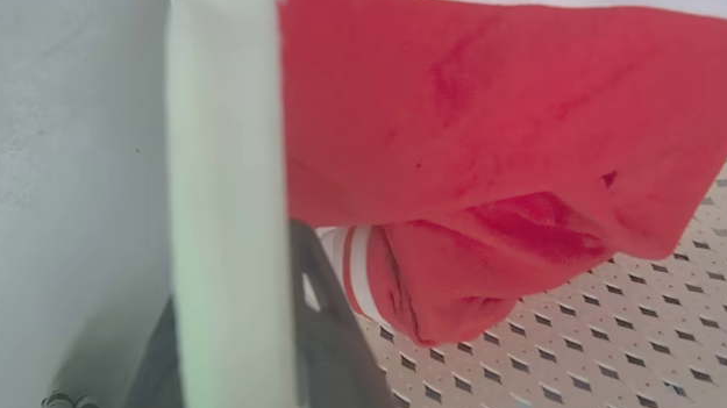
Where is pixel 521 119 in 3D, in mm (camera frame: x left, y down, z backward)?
(-51, -28, -196)

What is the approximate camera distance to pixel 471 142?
0.196m

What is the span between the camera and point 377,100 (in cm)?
18.7

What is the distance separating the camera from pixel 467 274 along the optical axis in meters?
0.227

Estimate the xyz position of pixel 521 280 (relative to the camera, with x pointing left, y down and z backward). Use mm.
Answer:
(-59, 29, -228)

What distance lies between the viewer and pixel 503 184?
0.207 m

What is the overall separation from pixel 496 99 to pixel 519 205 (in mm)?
50

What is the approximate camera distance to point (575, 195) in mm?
215

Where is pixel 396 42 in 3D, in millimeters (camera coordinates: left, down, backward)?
(-10, -51, -183)

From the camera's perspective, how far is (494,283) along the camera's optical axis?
228 mm

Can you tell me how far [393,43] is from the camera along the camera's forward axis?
183 mm

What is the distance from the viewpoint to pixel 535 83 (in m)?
0.192

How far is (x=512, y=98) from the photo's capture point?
19.2 cm
